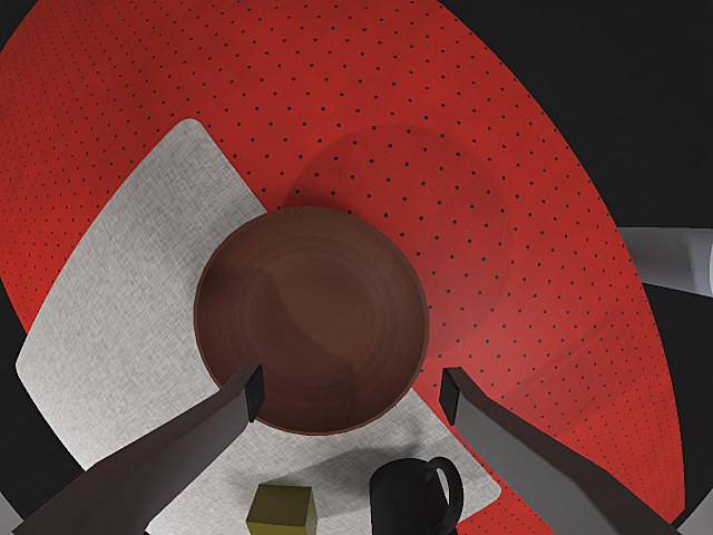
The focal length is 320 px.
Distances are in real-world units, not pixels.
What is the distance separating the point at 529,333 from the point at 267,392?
0.216m

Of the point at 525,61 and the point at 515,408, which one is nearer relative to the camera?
the point at 515,408

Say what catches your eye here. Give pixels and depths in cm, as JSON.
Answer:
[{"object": "bowl", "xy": [313, 318], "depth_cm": 23.0}, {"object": "cube", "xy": [282, 511], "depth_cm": 21.7}, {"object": "mug", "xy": [414, 497], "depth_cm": 19.7}]

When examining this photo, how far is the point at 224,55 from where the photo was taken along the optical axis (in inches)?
8.36

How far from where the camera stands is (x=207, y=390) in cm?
24.1

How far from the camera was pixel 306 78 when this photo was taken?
0.709 feet

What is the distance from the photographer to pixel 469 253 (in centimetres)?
23.1

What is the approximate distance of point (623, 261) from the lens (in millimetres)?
232

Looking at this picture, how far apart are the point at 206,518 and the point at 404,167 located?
0.417 metres

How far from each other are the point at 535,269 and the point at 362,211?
14.7 centimetres

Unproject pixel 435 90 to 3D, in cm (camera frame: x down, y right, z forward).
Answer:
(-13.7, 6.1, 21.8)

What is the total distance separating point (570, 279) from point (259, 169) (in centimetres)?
27.0

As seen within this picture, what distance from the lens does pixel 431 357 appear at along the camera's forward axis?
0.238m

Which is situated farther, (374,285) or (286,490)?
(286,490)

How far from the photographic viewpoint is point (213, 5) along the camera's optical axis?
0.206m

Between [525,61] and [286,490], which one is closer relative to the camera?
[286,490]

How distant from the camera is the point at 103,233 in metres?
0.226

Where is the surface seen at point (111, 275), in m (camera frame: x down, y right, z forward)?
(0.008, -0.220, 0.230)
